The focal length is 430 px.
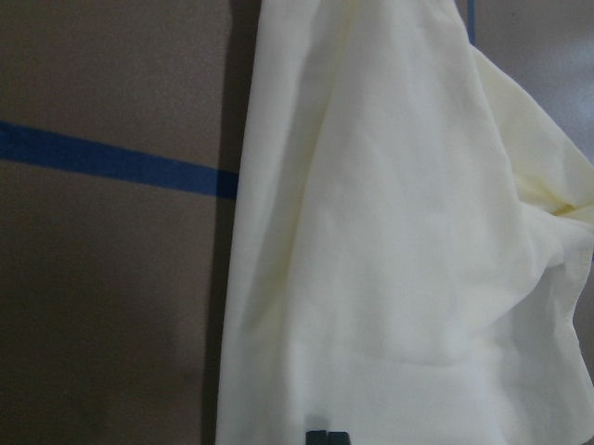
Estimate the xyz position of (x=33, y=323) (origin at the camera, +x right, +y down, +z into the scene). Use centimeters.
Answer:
(-7.0, 2.6, 11.5)

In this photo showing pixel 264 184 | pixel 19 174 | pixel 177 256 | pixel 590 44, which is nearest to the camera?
pixel 19 174

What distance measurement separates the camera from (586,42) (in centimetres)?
48.5

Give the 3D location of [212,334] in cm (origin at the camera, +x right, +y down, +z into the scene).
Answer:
(-3.0, 3.8, 15.0)

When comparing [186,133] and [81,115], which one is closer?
[81,115]

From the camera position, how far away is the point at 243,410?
0.507ft

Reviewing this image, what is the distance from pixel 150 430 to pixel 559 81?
0.45 m

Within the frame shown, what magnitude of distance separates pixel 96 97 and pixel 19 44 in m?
0.02

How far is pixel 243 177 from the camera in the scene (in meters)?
0.16

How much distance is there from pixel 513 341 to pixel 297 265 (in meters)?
0.21

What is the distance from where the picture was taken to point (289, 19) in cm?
17.3

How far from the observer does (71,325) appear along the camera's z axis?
12.1cm

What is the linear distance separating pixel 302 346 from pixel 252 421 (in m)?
0.03

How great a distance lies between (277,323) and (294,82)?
3.77 inches

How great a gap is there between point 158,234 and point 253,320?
0.05 metres

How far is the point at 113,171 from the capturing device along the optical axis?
5.12 inches

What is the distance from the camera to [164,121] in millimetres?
141

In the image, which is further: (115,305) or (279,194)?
(279,194)

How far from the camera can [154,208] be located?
0.14 metres

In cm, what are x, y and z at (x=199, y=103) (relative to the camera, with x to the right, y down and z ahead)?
(-3.4, -4.2, 15.0)

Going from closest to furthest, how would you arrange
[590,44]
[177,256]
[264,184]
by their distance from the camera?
[177,256] → [264,184] → [590,44]

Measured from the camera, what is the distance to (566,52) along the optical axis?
434mm

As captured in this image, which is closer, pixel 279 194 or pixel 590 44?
pixel 279 194
